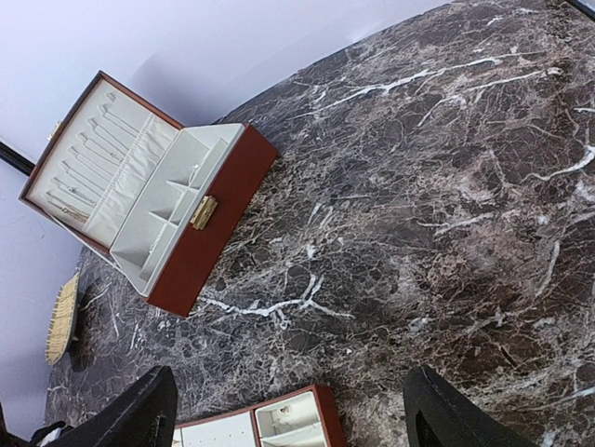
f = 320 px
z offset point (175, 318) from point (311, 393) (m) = 0.159
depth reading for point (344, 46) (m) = 0.462
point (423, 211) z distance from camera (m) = 0.240
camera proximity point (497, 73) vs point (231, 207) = point (497, 73)
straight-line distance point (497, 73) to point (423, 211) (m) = 0.176
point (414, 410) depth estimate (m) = 0.086
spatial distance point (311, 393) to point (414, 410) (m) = 0.132
